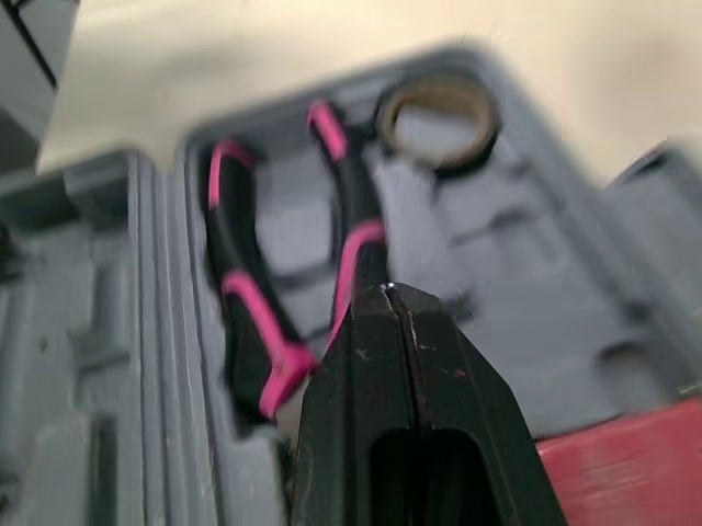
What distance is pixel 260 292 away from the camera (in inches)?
4.99

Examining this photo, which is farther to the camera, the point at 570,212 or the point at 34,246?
the point at 34,246

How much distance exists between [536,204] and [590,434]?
7.0 cm

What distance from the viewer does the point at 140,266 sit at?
5.17 inches

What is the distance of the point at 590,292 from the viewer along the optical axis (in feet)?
0.378

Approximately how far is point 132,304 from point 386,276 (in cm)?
8.4

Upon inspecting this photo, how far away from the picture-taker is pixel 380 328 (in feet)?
0.231

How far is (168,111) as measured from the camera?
200 mm

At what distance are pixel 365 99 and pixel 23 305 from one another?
145mm

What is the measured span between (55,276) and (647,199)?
195 millimetres

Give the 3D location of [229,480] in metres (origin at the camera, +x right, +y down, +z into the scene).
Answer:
(-0.030, 0.053, 0.102)

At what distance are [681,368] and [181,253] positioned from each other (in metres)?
0.139

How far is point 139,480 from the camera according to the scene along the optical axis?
10.0 cm

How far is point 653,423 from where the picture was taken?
0.089 m

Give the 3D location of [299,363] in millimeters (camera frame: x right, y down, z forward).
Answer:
(-13, 26, 110)

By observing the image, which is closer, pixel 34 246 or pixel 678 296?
pixel 678 296

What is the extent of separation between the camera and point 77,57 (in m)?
0.243

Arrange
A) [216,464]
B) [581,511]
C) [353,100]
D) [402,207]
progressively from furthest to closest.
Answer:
[353,100] > [402,207] > [216,464] > [581,511]

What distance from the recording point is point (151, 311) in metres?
0.123

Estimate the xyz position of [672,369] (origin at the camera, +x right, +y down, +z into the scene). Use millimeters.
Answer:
(76, 26, 100)

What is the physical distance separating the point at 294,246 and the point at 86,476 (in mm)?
86

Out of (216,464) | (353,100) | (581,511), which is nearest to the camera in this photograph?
(581,511)

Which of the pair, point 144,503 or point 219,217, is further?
point 219,217
